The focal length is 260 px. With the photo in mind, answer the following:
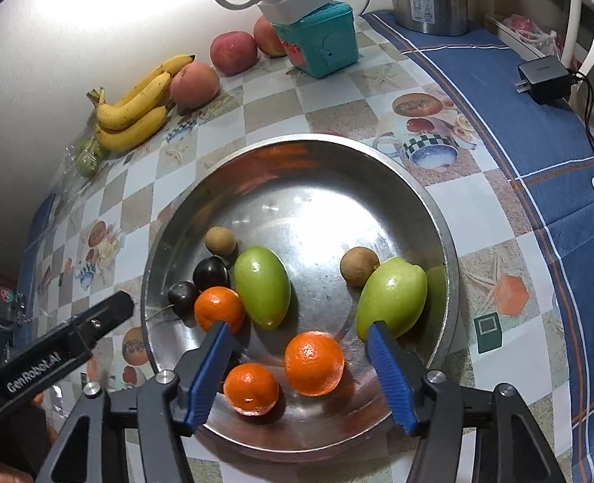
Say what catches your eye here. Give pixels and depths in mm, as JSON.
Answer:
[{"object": "steel basin", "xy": [440, 229], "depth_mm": 141}]

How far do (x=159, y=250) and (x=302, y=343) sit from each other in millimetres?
150

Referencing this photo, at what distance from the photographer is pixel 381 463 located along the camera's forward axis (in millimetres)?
122

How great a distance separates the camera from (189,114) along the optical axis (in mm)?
335

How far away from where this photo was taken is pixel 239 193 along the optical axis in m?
0.230

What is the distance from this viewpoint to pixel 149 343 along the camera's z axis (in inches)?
6.88

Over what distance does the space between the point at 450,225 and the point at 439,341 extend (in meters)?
0.091

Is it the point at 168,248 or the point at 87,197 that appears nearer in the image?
the point at 168,248

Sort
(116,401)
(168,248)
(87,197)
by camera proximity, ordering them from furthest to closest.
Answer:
(87,197)
(168,248)
(116,401)

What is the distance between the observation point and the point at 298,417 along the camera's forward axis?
5.89 inches

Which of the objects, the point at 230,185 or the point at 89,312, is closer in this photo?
the point at 89,312

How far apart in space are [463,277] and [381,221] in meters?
0.073

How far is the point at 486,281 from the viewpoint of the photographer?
0.147 m

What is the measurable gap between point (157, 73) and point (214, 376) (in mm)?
447

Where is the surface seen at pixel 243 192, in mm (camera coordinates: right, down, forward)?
(-48, -45, 229)

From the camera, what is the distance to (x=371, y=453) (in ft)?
0.419

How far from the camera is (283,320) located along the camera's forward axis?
184mm

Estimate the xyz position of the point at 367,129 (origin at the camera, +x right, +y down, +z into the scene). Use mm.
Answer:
(66, -106, 223)
